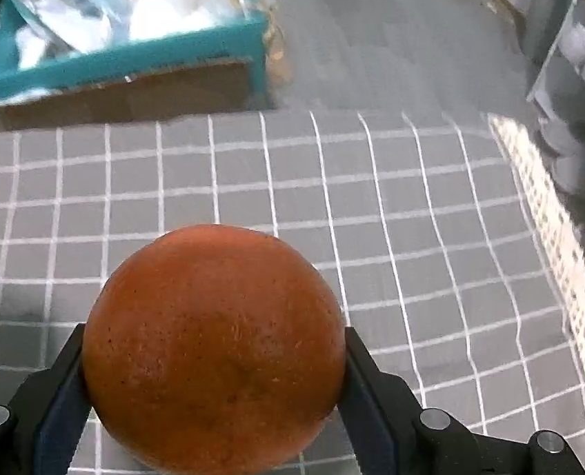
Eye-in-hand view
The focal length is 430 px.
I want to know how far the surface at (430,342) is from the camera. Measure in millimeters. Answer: 271 millimeters
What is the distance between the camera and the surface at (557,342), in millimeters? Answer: 258 millimeters
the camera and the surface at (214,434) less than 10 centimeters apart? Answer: yep
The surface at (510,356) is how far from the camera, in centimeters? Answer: 26.1 centimeters
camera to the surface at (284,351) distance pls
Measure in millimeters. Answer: 88 millimeters
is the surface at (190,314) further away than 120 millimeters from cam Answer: nope
